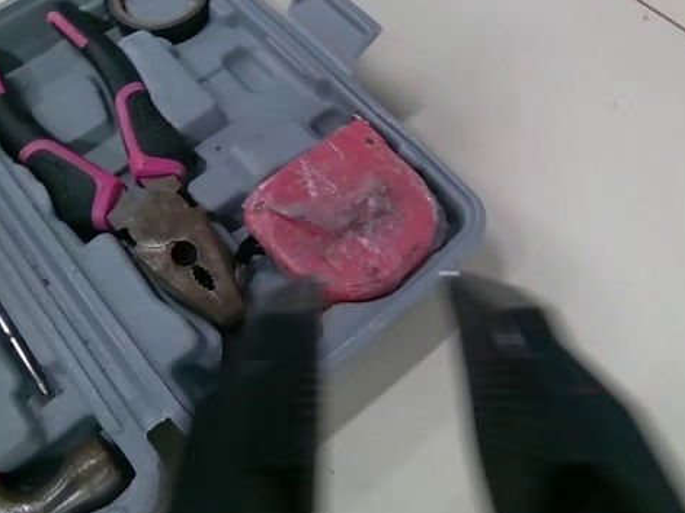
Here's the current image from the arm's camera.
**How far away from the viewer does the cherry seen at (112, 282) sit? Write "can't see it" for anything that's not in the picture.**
can't see it

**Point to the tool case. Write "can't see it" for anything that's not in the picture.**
(262, 83)

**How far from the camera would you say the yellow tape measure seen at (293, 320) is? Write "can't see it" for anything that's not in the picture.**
can't see it

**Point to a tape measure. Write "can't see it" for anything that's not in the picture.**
(343, 223)

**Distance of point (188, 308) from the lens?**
approximately 18.0 centimeters

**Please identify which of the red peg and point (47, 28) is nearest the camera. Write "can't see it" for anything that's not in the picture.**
can't see it

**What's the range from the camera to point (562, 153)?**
approximately 21.4 centimeters

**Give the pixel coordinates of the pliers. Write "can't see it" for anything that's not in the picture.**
(170, 236)

